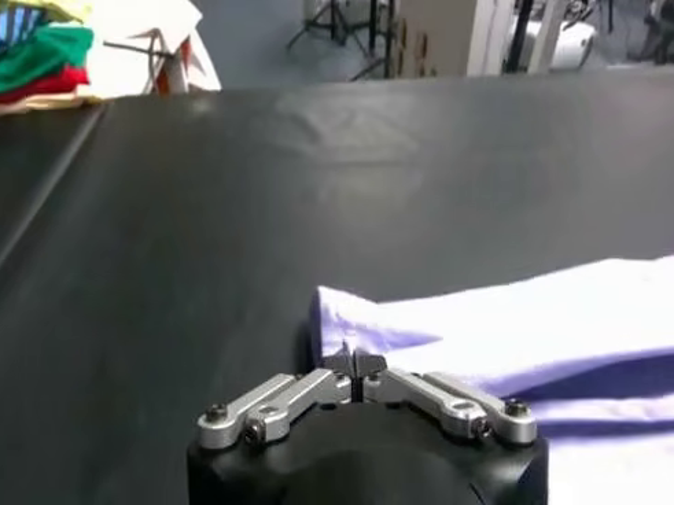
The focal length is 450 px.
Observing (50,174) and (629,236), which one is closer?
(629,236)

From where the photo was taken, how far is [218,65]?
2916 millimetres

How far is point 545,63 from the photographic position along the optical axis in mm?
1526

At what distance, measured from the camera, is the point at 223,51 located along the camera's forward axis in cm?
309.4

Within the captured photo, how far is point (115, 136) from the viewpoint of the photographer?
492 mm

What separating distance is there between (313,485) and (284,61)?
10.286ft

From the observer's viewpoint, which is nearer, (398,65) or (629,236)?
(629,236)

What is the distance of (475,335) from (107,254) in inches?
10.92

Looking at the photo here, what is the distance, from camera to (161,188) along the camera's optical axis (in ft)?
1.361

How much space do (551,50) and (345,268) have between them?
151.6 cm

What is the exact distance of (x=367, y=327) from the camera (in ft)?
0.872

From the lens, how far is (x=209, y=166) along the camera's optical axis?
17.45 inches

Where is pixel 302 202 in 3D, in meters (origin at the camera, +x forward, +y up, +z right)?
(0.399, 0.044, -0.031)

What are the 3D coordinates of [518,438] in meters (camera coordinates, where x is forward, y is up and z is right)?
(0.158, -0.065, 0.064)

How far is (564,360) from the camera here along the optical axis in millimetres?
255

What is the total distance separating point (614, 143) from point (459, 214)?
0.225 meters
